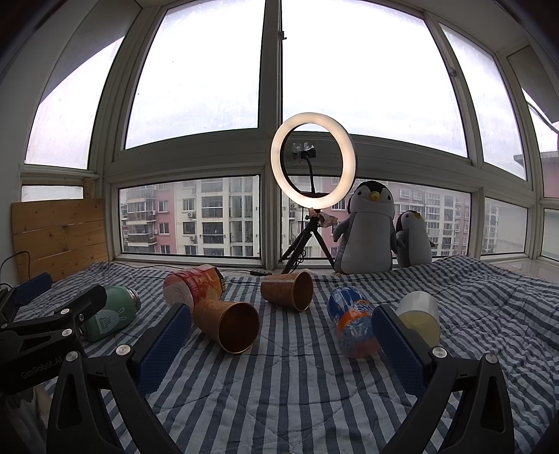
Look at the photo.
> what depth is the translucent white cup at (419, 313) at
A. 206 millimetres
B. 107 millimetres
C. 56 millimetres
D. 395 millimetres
A.
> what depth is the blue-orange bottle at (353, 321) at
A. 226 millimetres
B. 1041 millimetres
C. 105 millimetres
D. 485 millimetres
A.
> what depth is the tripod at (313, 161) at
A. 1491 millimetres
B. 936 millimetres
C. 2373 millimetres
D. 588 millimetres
D.
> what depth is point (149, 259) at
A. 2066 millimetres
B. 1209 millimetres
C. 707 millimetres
C.
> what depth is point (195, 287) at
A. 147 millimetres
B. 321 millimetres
B.
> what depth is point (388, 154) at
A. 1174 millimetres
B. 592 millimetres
B.
